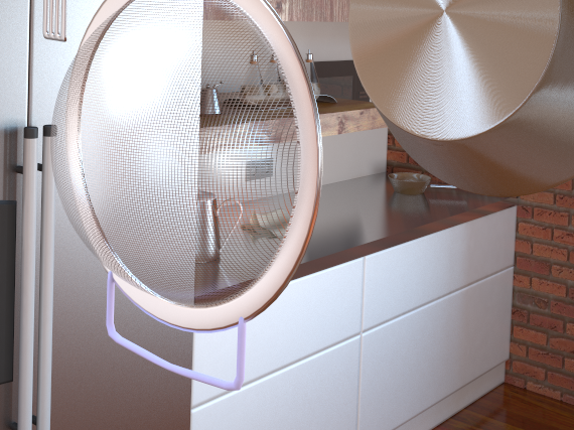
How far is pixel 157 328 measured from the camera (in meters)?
2.45

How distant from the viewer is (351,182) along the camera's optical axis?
4.17 m

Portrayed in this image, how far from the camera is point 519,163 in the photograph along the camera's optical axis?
0.46m

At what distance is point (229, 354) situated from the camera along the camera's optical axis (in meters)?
2.71

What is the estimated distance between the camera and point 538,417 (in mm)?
3905

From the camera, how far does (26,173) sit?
6.50ft

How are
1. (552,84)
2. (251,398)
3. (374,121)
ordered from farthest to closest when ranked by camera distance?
(374,121) > (251,398) > (552,84)

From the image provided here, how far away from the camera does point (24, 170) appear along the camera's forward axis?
1.98 metres

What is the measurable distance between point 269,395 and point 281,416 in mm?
107

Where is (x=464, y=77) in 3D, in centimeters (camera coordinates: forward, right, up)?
(43, 9, 7)

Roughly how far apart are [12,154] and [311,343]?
1.34 metres

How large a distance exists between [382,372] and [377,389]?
0.06m

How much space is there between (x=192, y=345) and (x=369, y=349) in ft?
2.98

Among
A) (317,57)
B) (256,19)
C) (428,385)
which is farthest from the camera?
(317,57)

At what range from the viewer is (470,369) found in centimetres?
392

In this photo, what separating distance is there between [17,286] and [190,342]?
0.61 meters

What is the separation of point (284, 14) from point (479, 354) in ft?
6.36

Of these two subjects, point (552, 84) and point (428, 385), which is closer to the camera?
point (552, 84)

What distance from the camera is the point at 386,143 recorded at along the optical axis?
4.43 meters

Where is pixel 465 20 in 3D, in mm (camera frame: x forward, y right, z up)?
(429, 89, 95)

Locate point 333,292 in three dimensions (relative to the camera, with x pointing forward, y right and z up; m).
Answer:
(3.06, 0.16, -0.25)

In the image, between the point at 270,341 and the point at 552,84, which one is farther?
the point at 270,341
